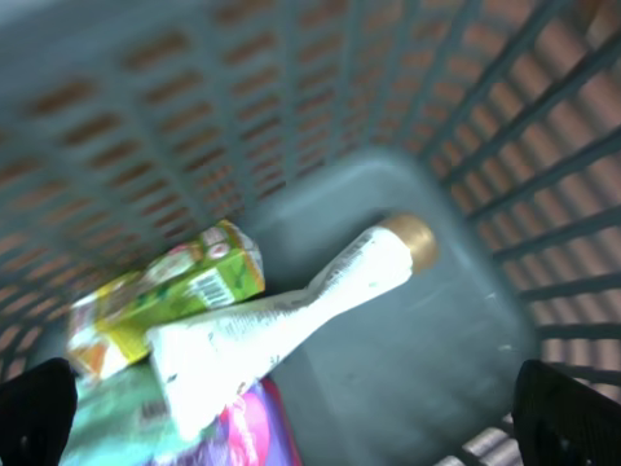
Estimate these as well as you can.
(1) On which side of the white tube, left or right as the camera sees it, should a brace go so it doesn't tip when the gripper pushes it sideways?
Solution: left
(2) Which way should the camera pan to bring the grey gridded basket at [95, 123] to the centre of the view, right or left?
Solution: left
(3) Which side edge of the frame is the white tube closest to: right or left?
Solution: left
